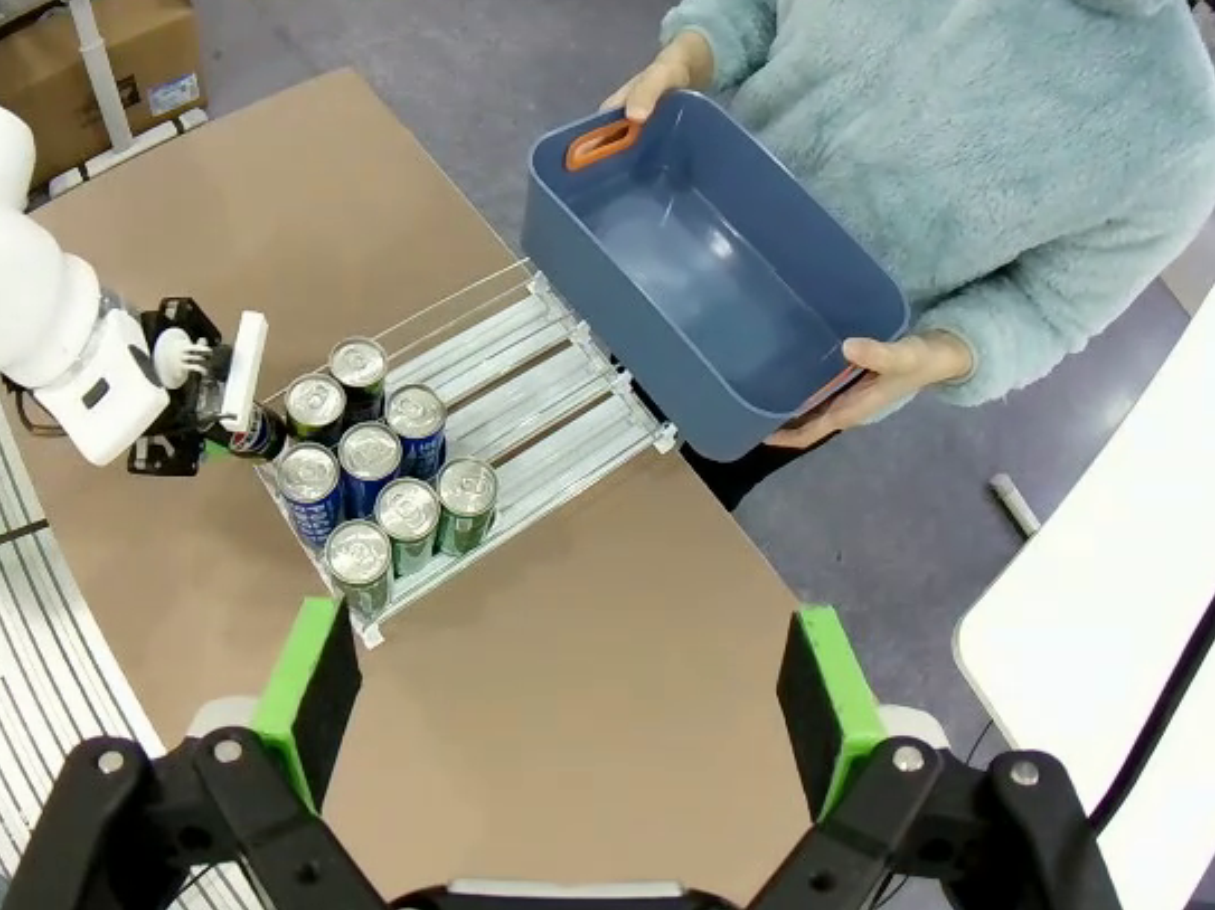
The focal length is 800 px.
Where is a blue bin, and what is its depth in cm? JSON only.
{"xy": [703, 278], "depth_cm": 70.0}
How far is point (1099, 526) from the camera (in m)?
0.92
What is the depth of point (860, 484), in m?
1.92
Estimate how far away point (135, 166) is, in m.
0.90
